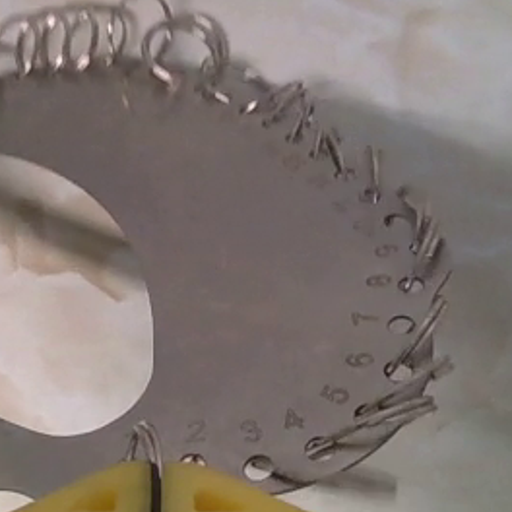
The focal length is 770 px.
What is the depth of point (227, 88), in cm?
21.2
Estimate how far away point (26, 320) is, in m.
0.215
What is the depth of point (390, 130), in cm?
19.7
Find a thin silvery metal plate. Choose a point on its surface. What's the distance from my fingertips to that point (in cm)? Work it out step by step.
Where the fingertips would meet: pixel (158, 503), depth ≈ 9.3 cm
Thin silvery metal plate: pixel (272, 266), depth ≈ 18.4 cm
Ahead = object depth - fingertip depth = 18.4 - 9.3 = 9.1 cm
Right of the fingertips ≈ 2.8 cm
Down from the fingertips ≈ -2.3 cm
Total distance = √(ahead² + right² + down²) = √(9.1² + 2.8² + (-2.3)²) = 9.8 cm
